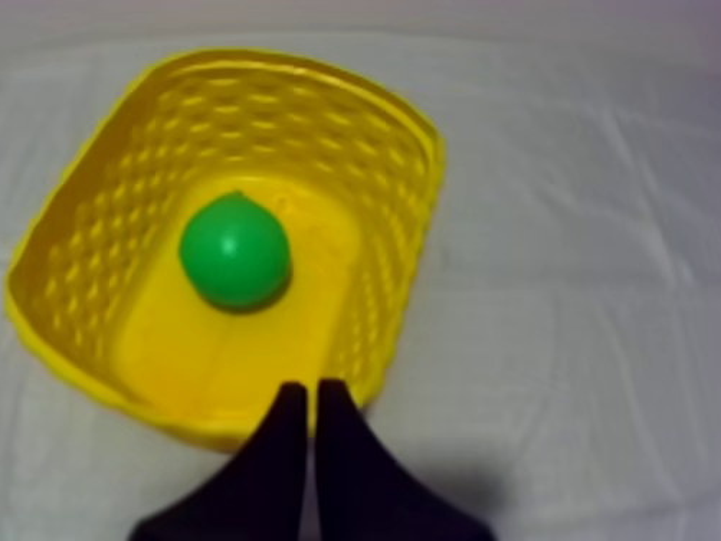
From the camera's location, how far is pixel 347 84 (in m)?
0.299

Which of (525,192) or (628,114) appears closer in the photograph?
(525,192)

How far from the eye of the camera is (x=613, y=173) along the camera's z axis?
42.0 centimetres

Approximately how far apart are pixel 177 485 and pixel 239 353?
0.086 m

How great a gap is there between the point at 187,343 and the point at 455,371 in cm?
16.0

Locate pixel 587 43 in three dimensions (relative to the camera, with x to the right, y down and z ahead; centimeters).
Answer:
(22.4, -22.0, 48.3)

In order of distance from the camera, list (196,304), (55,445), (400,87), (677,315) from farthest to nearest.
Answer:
(400,87) → (677,315) → (196,304) → (55,445)

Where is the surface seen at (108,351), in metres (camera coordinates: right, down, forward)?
(-0.147, 0.048, 0.302)

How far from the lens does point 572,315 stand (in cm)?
35.5

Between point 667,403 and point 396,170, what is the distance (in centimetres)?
23.9

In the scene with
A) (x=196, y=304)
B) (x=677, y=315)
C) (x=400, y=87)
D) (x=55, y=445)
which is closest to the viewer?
(x=55, y=445)

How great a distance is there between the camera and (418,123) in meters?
0.290

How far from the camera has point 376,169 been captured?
33.1 centimetres

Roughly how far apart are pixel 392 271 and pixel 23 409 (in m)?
0.233

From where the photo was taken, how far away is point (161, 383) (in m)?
0.305

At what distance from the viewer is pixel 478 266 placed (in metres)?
0.365

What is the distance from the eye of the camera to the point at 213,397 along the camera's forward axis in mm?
305

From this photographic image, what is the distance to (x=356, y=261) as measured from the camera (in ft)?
1.163

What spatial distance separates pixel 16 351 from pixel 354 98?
258 millimetres

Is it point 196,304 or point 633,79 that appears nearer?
point 196,304

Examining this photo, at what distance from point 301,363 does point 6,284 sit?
0.172 meters

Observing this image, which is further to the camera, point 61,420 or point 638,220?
point 638,220

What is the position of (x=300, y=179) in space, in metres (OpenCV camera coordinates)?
(-0.040, -0.061, 0.370)
